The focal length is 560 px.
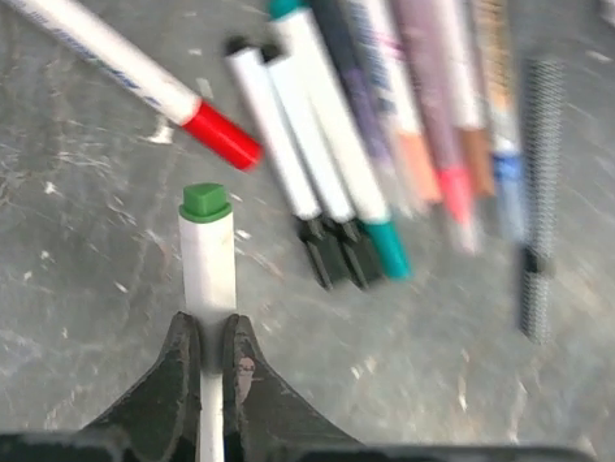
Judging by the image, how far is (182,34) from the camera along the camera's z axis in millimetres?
197

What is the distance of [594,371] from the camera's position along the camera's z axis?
31.5 centimetres

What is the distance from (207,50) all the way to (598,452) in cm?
30.7

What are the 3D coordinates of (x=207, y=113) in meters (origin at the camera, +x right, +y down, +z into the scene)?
(-0.036, -0.042, 0.200)

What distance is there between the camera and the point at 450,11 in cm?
21.5

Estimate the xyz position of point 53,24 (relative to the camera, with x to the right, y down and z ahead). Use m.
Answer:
(-0.082, -0.067, 0.174)

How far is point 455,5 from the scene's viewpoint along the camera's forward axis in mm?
215

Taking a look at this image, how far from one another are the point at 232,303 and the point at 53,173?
0.101 m

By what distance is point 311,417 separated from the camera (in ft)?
0.269

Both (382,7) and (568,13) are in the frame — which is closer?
(382,7)

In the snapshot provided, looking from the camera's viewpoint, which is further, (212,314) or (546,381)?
(546,381)

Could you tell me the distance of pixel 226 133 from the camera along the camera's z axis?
0.204 m

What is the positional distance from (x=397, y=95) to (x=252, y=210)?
0.228 feet

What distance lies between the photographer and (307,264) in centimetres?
24.1

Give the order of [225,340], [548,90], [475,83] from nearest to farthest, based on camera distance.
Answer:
1. [225,340]
2. [475,83]
3. [548,90]

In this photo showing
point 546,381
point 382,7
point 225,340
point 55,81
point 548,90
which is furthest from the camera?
point 546,381

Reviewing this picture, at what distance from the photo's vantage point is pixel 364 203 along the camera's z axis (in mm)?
231

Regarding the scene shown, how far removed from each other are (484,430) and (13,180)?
0.846 ft

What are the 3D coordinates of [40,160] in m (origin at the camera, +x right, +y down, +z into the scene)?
(-0.097, -0.026, 0.193)

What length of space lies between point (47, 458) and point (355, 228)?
8.07 inches

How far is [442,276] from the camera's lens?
10.44 inches

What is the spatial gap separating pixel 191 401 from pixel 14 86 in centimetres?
14.8

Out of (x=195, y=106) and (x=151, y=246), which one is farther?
(x=151, y=246)
